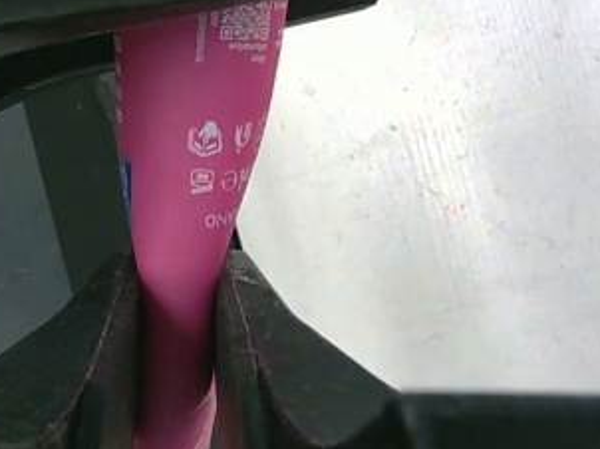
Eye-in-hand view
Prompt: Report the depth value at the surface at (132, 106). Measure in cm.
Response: Maybe 12.0 cm.

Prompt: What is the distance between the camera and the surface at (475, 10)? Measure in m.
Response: 0.390 m, roughly.

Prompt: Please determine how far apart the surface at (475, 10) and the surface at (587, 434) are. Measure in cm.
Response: Around 37.9 cm, point to point.

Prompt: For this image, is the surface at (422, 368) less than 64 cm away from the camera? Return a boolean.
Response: True

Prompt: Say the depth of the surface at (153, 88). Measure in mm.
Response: It's roughly 116 mm from the lens.

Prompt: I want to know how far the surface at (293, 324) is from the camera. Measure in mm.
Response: The depth is 105 mm.

